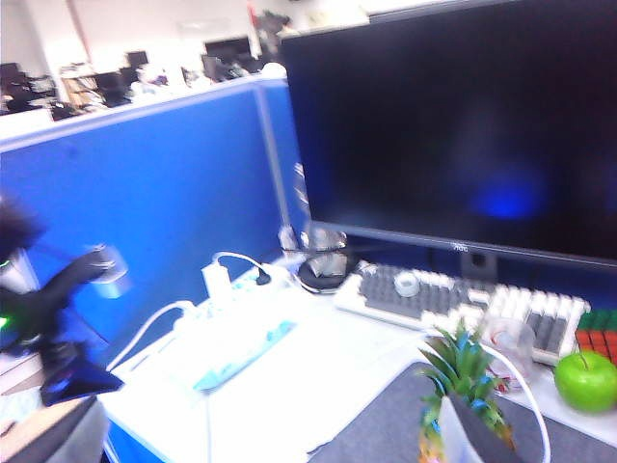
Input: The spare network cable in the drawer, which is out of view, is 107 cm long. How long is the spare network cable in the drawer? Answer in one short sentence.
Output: The spare network cable is 107 cm long.
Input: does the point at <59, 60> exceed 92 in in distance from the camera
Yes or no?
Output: Yes.
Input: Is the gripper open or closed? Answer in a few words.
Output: It looks open.
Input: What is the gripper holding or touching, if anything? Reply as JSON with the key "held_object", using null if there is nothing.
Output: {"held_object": null}
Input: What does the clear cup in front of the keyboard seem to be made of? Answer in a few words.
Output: Clear glass or plastic.
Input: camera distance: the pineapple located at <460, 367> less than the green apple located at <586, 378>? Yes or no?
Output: Yes.
